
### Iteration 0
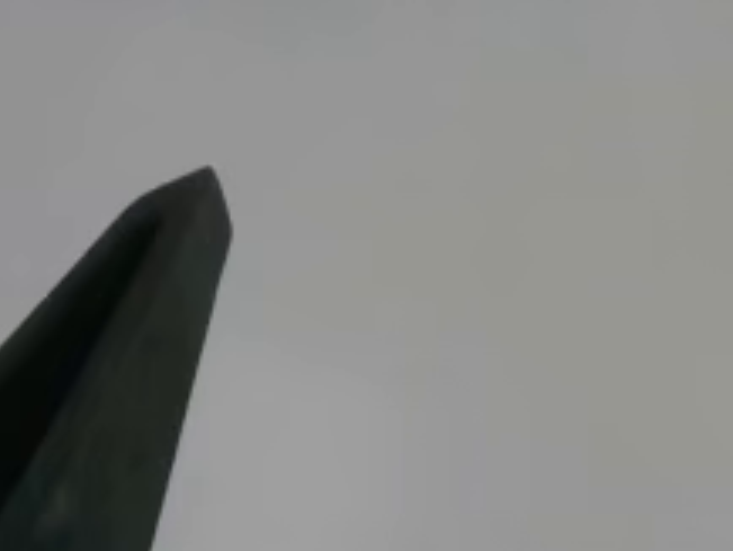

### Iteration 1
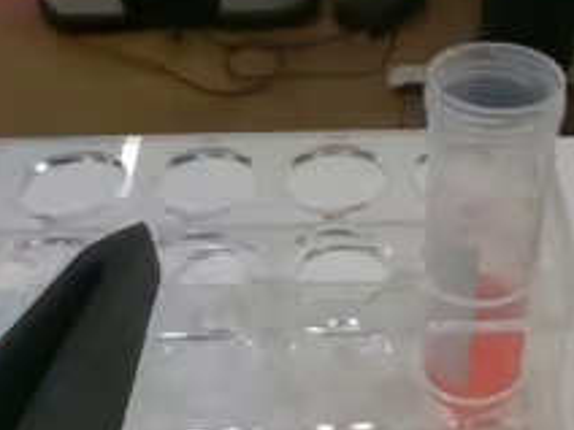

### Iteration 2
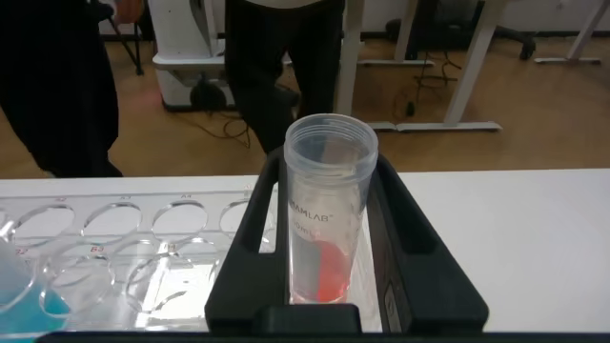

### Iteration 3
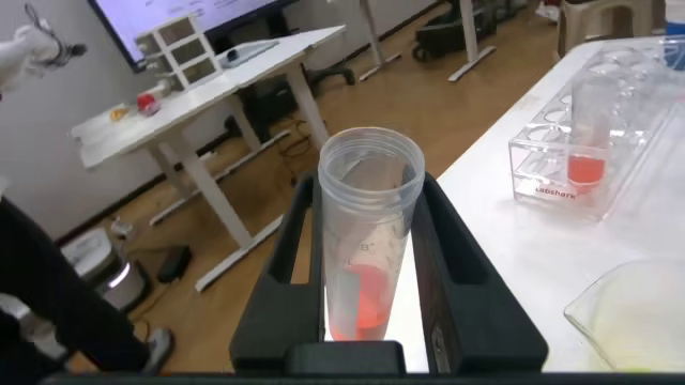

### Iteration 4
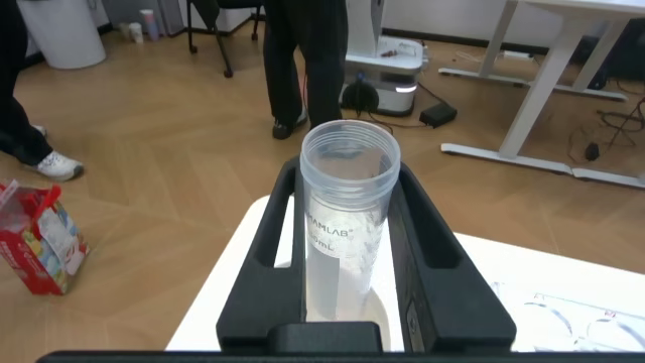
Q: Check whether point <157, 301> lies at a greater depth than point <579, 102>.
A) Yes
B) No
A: B
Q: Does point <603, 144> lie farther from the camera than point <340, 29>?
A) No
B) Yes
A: B
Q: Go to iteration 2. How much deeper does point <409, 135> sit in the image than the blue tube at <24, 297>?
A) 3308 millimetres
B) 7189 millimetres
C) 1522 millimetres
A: C
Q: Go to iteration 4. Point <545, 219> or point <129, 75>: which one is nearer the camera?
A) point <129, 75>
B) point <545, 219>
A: B
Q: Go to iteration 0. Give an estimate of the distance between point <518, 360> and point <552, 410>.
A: 20 millimetres
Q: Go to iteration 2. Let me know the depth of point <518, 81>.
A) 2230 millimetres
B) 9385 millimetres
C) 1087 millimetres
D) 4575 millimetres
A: A
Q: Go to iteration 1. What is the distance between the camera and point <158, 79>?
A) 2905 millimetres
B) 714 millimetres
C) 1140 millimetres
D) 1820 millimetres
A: D
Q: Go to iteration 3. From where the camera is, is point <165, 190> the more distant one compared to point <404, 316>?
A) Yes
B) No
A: A
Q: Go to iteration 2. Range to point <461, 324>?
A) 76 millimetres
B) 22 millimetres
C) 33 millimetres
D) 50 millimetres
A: A
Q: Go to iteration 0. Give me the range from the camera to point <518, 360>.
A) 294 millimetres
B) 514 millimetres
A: A
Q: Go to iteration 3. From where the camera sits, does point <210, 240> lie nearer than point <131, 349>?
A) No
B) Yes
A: A
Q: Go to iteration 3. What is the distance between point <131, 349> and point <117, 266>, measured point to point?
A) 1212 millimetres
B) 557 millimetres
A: B
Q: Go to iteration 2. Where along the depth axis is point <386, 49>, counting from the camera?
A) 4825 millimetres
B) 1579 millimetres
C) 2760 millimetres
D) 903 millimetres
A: C
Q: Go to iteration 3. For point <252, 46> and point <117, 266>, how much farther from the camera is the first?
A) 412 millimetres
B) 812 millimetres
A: A
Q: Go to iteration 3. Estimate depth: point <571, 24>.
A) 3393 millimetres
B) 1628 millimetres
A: B
